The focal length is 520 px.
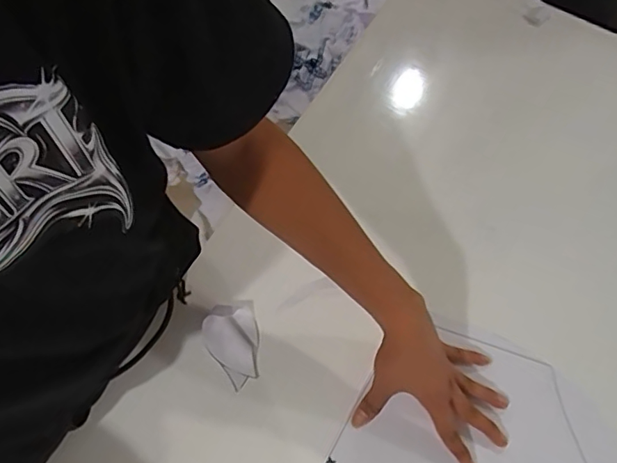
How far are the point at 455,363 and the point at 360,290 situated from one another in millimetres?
165

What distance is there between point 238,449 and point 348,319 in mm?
180

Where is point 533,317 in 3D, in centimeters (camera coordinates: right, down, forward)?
(29.1, 11.1, 69.8)

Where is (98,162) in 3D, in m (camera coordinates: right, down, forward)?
(-0.110, -0.036, 0.268)

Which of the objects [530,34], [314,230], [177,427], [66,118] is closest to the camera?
[66,118]

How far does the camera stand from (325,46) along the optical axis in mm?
1814

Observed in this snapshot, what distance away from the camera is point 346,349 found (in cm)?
58.1

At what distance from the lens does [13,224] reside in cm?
24.3

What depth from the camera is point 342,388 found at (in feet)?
1.85

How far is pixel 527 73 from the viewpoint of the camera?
84.8cm

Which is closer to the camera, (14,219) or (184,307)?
(14,219)

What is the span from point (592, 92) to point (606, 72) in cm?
3.4

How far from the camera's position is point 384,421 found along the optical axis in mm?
556

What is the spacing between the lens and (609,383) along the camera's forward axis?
2.159ft

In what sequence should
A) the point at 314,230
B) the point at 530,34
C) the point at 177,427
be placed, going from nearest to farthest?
the point at 314,230 → the point at 177,427 → the point at 530,34

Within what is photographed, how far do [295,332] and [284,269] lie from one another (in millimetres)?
73

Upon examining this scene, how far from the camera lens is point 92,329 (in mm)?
365

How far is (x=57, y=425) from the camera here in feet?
1.40

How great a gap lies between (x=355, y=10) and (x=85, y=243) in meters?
1.79

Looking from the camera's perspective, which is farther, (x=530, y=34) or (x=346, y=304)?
(x=530, y=34)

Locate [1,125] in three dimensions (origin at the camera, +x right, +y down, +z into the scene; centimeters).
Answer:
(-13.3, -4.6, 21.8)

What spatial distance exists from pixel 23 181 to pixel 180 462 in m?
0.40
